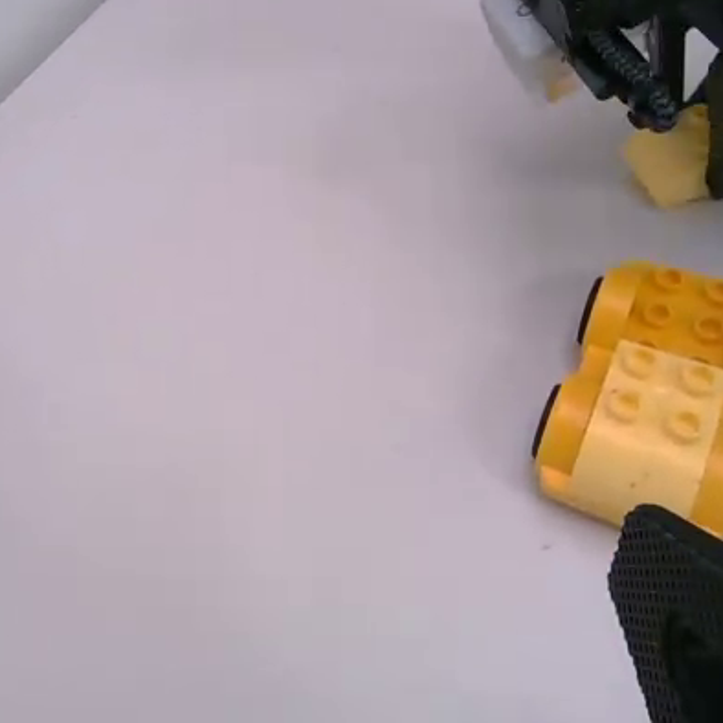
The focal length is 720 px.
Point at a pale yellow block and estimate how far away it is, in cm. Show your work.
Location: (646, 448)
Edges: (623, 518), (675, 356)
Apparent size = √((675 - 623)² + (518 - 356)²) = 170 px
True size ≈ 5.1 cm
Distance from the camera = focal length × true size / apparent size = 720 × 5.1 / 170 = 21.6 cm
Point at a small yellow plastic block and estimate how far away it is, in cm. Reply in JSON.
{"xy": [667, 162], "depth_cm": 28.8}
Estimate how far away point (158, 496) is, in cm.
27.4
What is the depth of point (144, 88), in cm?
44.1
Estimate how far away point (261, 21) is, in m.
0.45
